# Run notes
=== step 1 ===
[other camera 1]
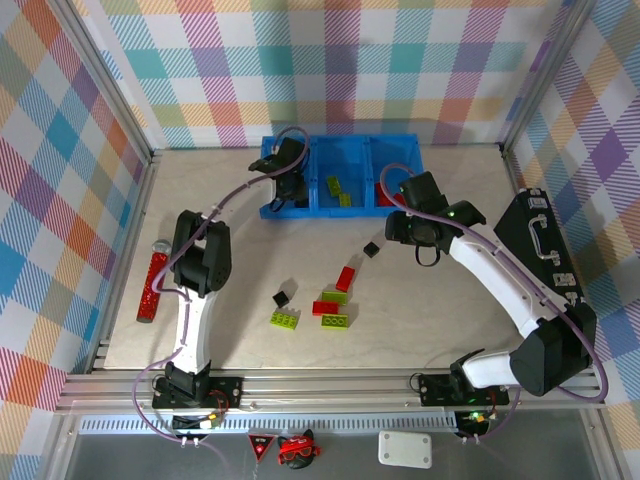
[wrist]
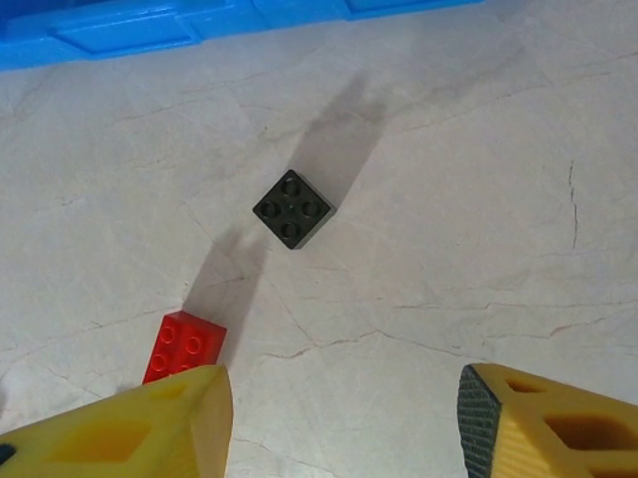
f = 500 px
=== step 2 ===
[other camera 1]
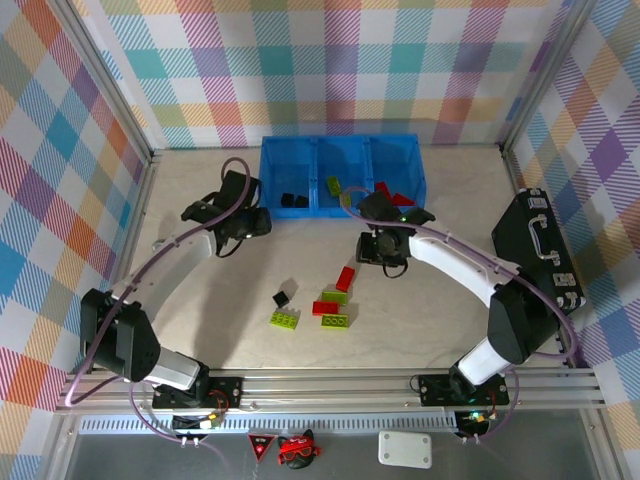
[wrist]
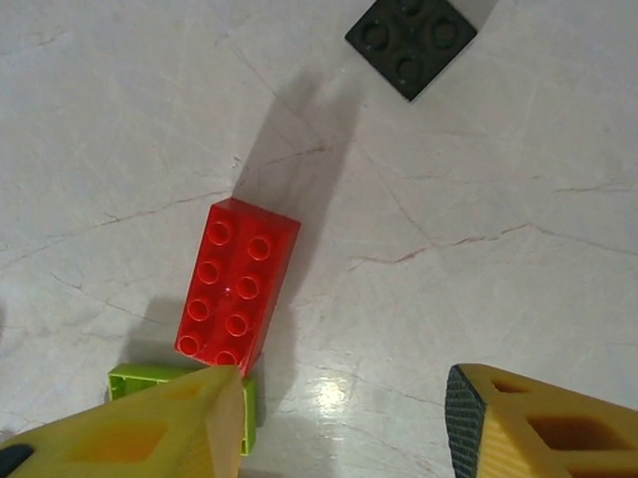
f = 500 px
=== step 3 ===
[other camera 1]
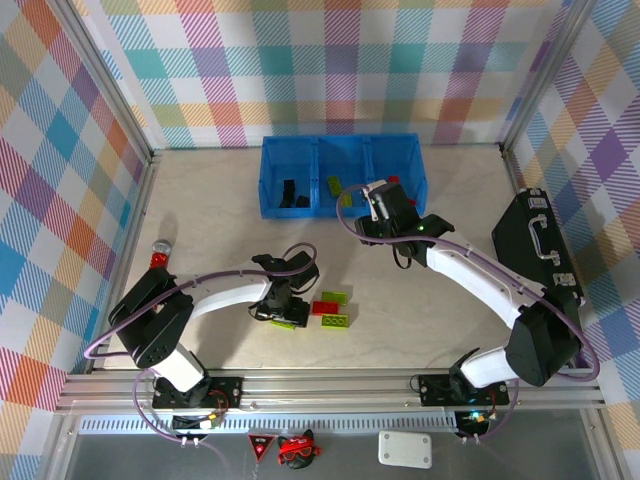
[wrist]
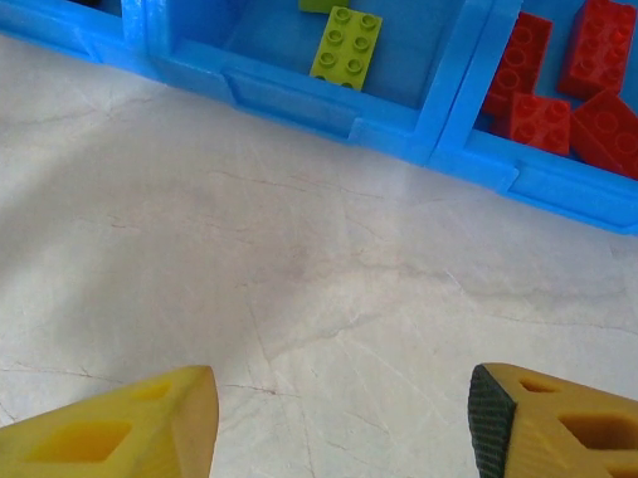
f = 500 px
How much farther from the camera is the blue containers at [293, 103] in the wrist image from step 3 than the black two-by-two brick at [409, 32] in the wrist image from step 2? 8.9 centimeters
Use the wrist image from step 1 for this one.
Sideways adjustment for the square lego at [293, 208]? Left: 2.6 centimeters
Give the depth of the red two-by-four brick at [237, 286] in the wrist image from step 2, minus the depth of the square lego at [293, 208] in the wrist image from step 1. -8.1 centimeters
